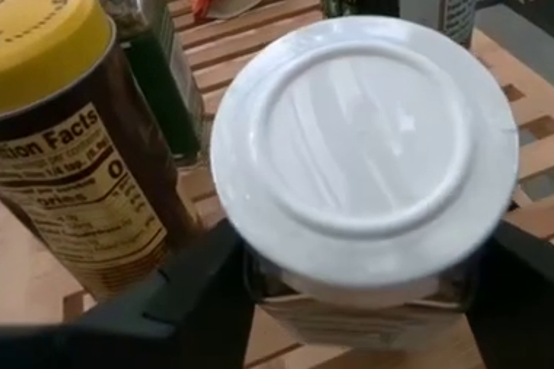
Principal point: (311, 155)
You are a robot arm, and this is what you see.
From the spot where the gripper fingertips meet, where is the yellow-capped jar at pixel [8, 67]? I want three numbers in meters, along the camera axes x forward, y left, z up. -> -0.008, 0.074, 0.037
